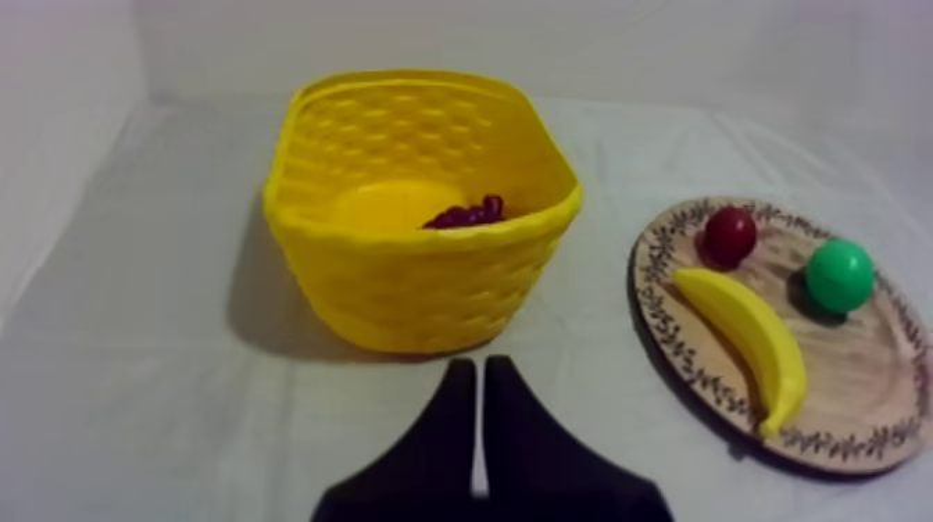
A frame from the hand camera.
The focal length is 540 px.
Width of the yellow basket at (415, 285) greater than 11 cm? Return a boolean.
true
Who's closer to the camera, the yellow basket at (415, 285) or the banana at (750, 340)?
yellow basket
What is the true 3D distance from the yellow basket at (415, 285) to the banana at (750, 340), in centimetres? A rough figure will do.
25
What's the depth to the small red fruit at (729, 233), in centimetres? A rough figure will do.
43
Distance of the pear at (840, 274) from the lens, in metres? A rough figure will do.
0.38
